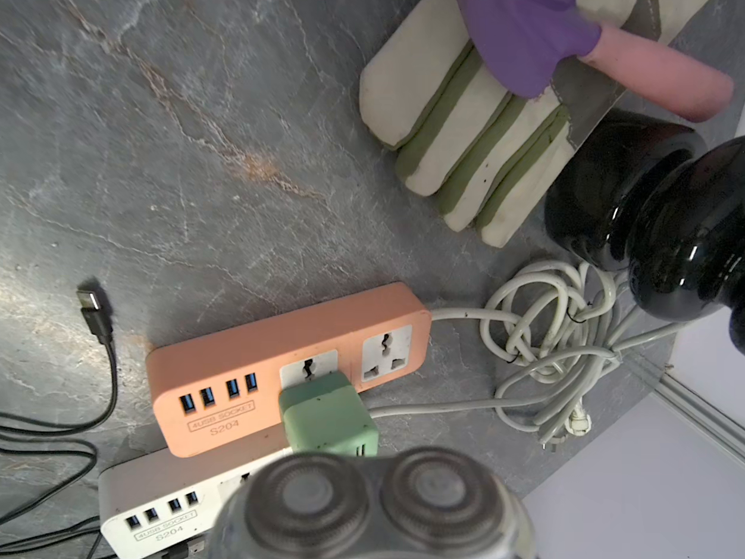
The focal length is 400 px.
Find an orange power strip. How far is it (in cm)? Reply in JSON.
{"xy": [218, 377], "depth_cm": 19.4}
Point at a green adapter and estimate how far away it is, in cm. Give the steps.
Location: (329, 424)
Opposite edges: (285, 430), (367, 410)
Span in the image = sqrt((367 - 285)^2 + (430 - 410)^2) = 84 px
True span: about 4.3 cm
Depth = focal length * true span / span in the image = 400 * 4.3 / 84 = 20.5 cm
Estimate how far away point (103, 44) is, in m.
0.133
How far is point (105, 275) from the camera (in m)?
0.173
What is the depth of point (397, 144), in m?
0.189
